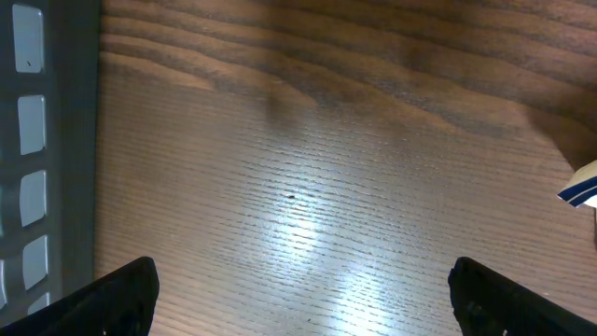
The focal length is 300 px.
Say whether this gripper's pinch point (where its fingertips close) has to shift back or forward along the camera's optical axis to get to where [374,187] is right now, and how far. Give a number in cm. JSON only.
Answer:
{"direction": "forward", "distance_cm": 7.7}

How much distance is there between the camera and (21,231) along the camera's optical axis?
0.16 m

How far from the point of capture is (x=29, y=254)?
0.17 m

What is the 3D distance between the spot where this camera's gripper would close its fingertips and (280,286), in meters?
0.11

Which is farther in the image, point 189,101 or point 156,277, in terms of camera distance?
point 189,101

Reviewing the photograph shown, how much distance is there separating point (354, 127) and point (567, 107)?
0.10m

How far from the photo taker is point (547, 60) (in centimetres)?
14.5

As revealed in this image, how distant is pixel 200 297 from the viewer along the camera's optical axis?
20.8 cm

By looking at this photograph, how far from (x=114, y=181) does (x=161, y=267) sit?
0.216 ft

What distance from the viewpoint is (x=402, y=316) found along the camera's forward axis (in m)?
0.19

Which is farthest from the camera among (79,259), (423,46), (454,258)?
(79,259)

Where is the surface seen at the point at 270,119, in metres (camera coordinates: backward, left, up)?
(-0.172, 0.017, 0.028)

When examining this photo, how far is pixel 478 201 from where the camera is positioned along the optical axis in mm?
165

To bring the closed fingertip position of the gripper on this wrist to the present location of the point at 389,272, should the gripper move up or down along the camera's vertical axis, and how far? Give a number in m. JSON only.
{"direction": "down", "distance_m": 0.029}

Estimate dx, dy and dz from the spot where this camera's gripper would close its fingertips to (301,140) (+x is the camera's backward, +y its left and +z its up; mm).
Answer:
(-77, -2, 50)

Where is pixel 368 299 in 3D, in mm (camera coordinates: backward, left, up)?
(-189, -43, -81)

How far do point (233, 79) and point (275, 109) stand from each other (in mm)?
29

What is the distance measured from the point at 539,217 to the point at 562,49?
8.5 centimetres

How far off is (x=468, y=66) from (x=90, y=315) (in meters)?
0.18

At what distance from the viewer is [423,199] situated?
0.556ft

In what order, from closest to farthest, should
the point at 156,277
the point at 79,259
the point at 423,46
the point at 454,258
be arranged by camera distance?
1. the point at 156,277
2. the point at 423,46
3. the point at 454,258
4. the point at 79,259

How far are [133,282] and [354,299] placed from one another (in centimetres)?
14.2

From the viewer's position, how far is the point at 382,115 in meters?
0.16

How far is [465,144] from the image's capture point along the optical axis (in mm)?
159

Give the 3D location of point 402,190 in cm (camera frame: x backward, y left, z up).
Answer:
(-17.0, -5.7, -1.2)

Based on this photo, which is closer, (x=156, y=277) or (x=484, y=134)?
(x=156, y=277)
